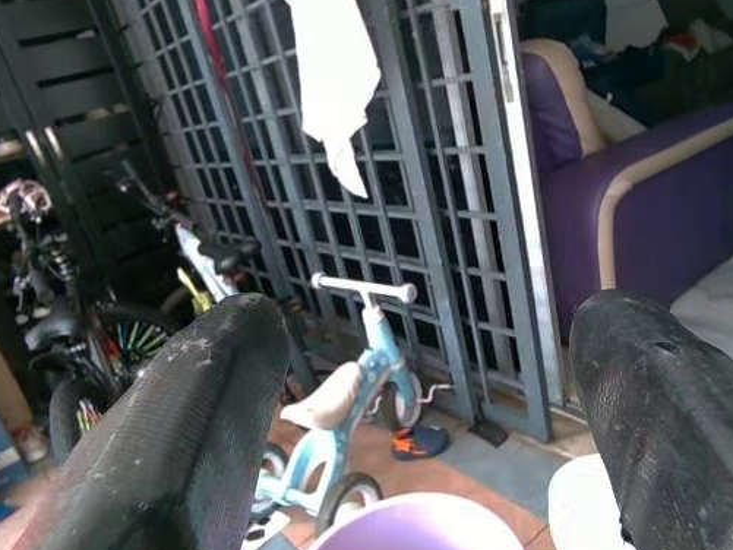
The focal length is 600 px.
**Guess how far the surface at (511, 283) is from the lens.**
1.142 m.

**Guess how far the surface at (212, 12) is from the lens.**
1.611 m.

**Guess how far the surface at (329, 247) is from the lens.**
1.618 m.

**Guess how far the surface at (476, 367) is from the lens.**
1.357 m.

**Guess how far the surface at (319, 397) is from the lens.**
1.203 m.

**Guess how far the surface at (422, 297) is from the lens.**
1.381 m.

